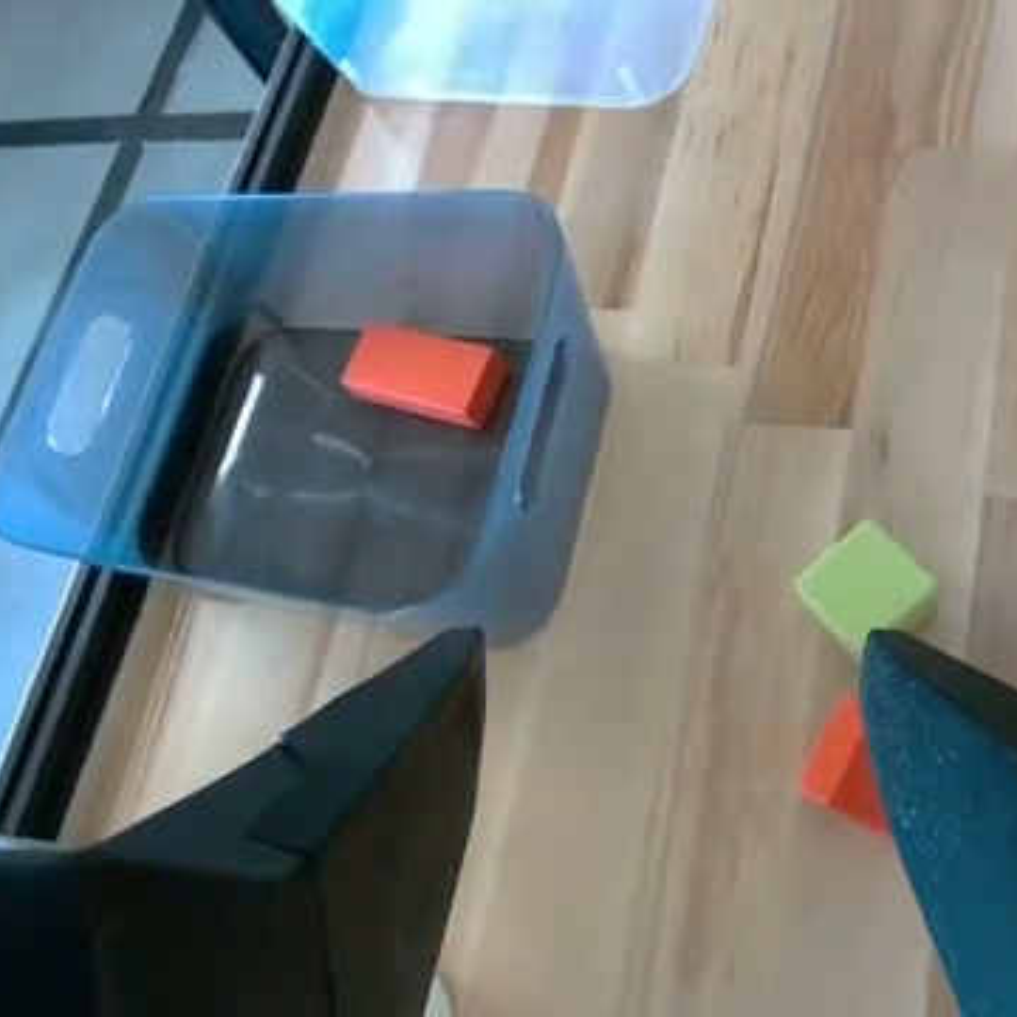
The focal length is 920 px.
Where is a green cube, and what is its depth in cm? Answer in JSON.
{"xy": [860, 577], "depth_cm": 26.9}
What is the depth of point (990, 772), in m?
0.079
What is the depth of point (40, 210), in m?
2.070
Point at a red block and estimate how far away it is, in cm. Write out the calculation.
Location: (430, 374)
Endpoints: (415, 415), (433, 334)
Size in pixels = √((433 - 415)² + (415 - 334)²) = 83 px
Physical size ≈ 3.3 cm
Depth = focal length · physical size / size in pixels = 920 · 3.3 / 83 = 36.6 cm
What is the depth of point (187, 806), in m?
0.065
